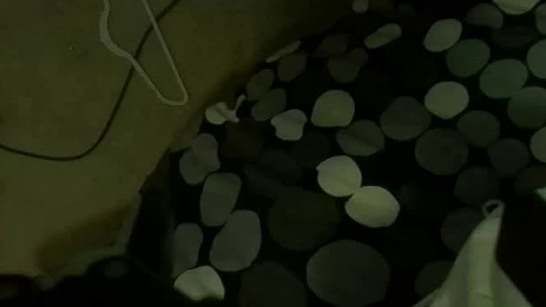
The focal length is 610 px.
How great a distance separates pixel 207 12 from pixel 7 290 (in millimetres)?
1374

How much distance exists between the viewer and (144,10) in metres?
1.447

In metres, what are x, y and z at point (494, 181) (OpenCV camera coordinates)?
(0.222, 0.029, 0.635)

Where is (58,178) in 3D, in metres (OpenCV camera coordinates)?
(-0.573, 0.067, 1.574)

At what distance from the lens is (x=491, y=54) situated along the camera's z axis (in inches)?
25.10

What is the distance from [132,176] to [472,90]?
107.1 cm

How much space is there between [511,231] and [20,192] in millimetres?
1626

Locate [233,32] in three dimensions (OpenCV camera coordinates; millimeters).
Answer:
(-95, -286, 1428)

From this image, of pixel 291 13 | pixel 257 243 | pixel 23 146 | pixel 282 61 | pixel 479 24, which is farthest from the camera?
pixel 23 146

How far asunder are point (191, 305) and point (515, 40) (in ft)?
1.987

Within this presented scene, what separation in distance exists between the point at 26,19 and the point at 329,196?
113.4 centimetres

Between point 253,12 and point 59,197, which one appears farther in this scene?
point 59,197

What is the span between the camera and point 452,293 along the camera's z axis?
0.373 meters

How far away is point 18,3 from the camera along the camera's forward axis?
149.3 centimetres

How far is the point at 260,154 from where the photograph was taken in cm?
77.0

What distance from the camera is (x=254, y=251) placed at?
72.2cm

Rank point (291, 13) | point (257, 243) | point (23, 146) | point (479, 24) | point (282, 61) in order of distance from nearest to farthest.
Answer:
point (479, 24), point (257, 243), point (282, 61), point (291, 13), point (23, 146)

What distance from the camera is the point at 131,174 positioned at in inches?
60.56

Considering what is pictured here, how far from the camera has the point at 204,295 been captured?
738 millimetres

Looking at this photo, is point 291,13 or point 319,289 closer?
point 319,289

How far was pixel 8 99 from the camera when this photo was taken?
1551 millimetres

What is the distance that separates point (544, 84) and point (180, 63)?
99.3 cm
